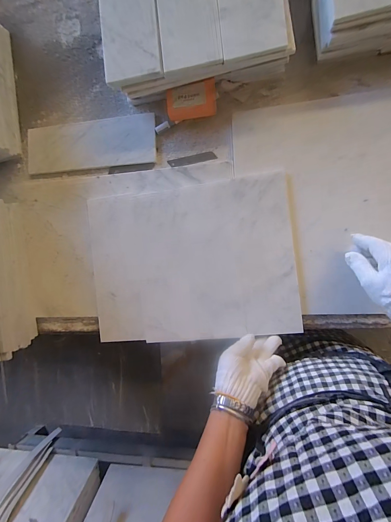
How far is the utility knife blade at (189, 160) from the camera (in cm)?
53.0
